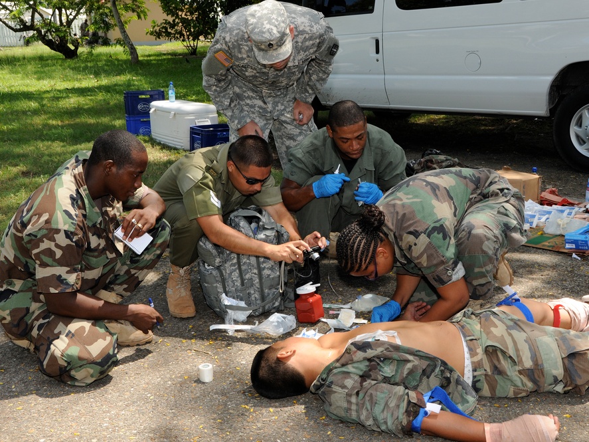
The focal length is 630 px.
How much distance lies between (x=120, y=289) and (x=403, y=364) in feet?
5.42

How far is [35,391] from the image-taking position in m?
2.96

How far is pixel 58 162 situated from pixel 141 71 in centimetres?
843

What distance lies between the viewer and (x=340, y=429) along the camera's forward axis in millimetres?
2660

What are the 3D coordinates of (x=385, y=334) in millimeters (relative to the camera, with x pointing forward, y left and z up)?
(2824, -409, -510)

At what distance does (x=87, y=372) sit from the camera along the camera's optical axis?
295 centimetres

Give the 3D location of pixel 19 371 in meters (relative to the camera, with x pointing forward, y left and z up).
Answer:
(3.14, 1.37, -0.75)

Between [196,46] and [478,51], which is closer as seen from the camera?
[478,51]

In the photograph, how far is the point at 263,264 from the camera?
12.0 feet

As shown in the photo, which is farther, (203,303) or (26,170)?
(26,170)

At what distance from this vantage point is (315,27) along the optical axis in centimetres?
499

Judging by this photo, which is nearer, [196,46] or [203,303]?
[203,303]

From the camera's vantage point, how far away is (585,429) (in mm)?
2554

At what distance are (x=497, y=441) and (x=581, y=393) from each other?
0.63 metres

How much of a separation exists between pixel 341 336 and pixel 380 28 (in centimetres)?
436

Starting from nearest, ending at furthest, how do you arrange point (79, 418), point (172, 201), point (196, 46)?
point (79, 418) < point (172, 201) < point (196, 46)

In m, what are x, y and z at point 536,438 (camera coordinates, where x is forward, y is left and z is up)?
(2.40, -0.92, -0.83)

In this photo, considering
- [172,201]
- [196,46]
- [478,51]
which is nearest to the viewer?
[172,201]

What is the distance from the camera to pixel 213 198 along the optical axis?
3571mm

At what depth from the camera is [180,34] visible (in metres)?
17.2

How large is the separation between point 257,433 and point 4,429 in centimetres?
107

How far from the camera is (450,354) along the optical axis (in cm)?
280

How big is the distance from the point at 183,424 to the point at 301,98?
3.19 m
